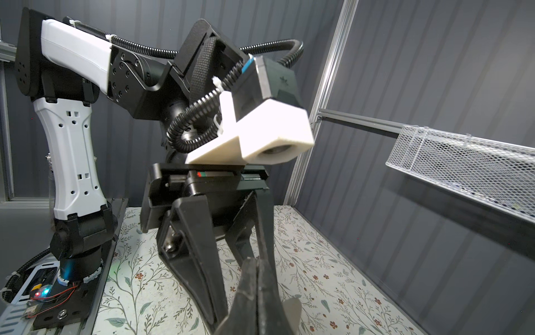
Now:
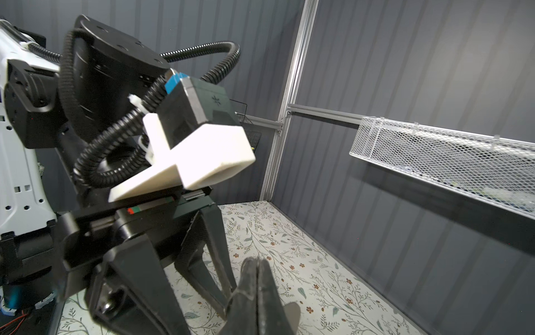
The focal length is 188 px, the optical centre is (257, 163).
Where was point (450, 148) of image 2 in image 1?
[513, 165]
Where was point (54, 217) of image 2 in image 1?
[105, 202]
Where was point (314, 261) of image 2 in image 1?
[339, 274]
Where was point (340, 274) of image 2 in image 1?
[368, 292]
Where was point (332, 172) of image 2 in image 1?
[363, 182]
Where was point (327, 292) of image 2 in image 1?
[353, 309]
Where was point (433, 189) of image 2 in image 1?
[487, 211]
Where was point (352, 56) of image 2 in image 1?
[393, 61]
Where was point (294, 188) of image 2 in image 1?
[320, 196]
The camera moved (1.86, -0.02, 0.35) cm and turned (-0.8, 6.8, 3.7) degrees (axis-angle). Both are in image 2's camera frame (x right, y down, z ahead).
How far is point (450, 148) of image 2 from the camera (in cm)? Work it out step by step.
In image 1: (513, 165)
Lens distortion: small
Without the rotation = (513, 165) rotated by (0.8, -6.8, -3.7) degrees = (458, 149)
Parallax in x = 458 − 450 = 8 px, too small to triangulate
Depth by eye ≈ 41.1 cm
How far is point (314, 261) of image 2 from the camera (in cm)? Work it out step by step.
In image 1: (339, 274)
Lens distortion: small, but non-square pixels can throw off triangulation
Depth by eye ≈ 62.9 cm
